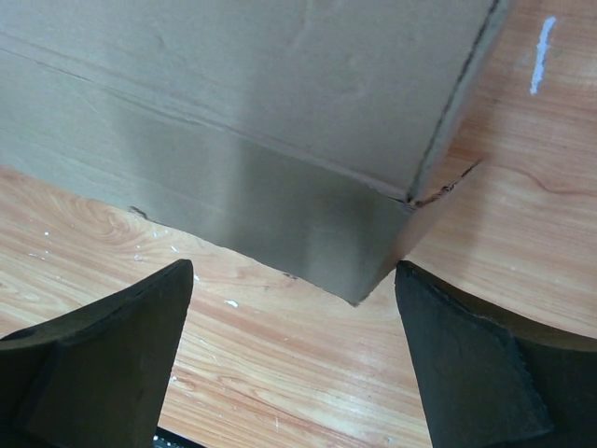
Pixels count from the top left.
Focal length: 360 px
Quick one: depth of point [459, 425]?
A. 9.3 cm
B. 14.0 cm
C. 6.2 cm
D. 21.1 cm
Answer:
A
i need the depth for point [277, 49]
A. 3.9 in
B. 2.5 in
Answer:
A
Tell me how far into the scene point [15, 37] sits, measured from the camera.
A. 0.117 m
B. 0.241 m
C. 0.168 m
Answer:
A
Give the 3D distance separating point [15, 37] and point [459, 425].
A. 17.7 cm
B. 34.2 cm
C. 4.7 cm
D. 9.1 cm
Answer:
A
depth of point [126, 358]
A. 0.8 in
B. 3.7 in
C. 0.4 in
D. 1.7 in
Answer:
B
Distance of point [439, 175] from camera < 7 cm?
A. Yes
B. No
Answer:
B
